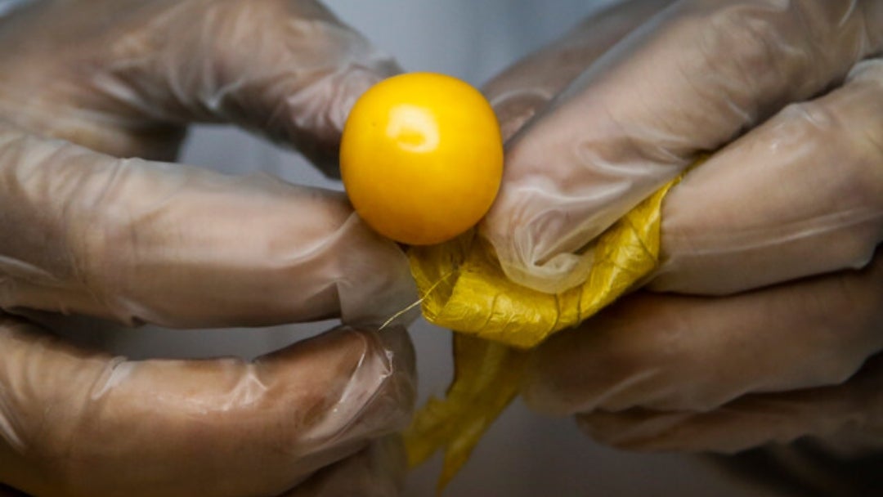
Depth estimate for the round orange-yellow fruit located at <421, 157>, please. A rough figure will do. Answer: The round orange-yellow fruit located at <421, 157> sits about 13 cm away.
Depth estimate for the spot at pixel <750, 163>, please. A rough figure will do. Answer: The spot at pixel <750, 163> sits about 15 cm away.
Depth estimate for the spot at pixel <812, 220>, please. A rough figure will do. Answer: The spot at pixel <812, 220> sits about 15 cm away.
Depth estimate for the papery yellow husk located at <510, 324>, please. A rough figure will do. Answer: The papery yellow husk located at <510, 324> sits about 15 cm away.
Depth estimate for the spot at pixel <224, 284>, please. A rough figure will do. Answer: The spot at pixel <224, 284> sits about 14 cm away.
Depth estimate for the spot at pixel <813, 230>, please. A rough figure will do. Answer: The spot at pixel <813, 230> sits about 15 cm away.
